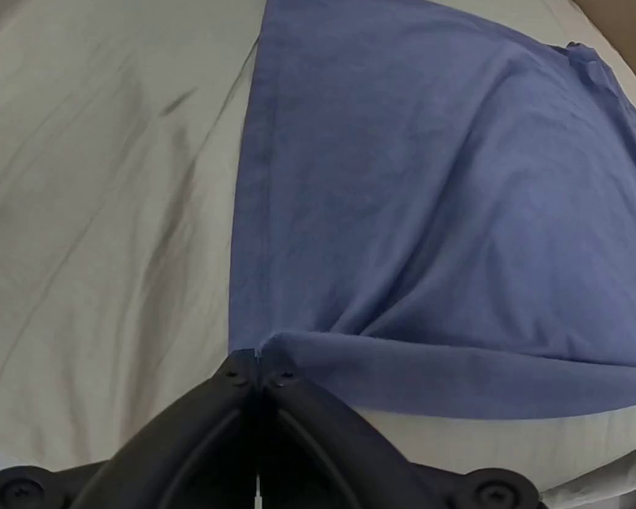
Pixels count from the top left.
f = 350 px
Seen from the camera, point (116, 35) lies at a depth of 9.0 inches.
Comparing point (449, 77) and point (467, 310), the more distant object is point (449, 77).
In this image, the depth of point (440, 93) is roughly 10.6 inches.
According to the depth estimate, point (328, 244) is 7.4 inches from the camera.
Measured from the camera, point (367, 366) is 6.3 inches away.
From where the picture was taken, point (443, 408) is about 6.6 inches away.
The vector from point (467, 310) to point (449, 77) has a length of 8.6 inches.
